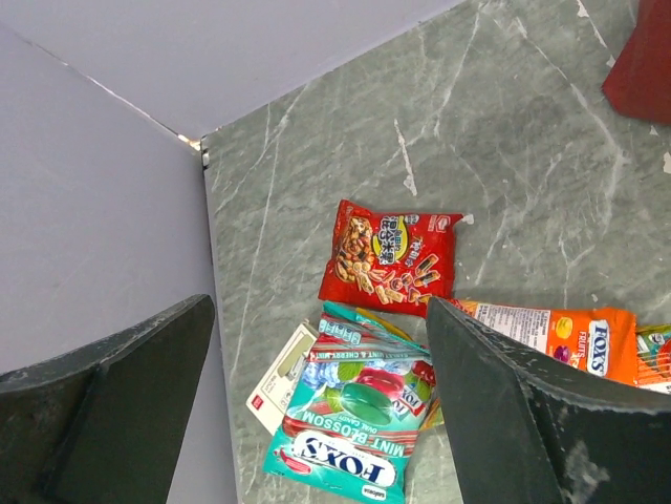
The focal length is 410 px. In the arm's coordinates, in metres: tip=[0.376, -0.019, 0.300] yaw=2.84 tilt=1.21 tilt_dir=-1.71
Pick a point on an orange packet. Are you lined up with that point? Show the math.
Orange packet: pixel (592, 340)
Where the gripper would land, going straight down: (458, 357)
Offset right in the picture ≈ 0.109 m
Offset up in the picture ≈ 0.007 m
Picture right, in the arm's axes = (cos(yaw), sin(yaw)) = (cos(2.84), sin(2.84)) = (-0.955, 0.297)
Picture up, in the arm's axes = (-sin(yaw), cos(yaw)) = (-0.297, -0.955)
Move = offset right * picture right + offset up * picture up = 0.109 * (-0.955, 0.297) + 0.007 * (-0.297, -0.955) = (-0.106, 0.026) m
New position = tip + move = (0.376, -0.019) + (-0.106, 0.026) = (0.270, 0.007) m
Length of the move = sqrt((-0.106)^2 + 0.026^2) = 0.109 m
Lined up (within 0.02 m)? 0.109 >= 0.02, so no
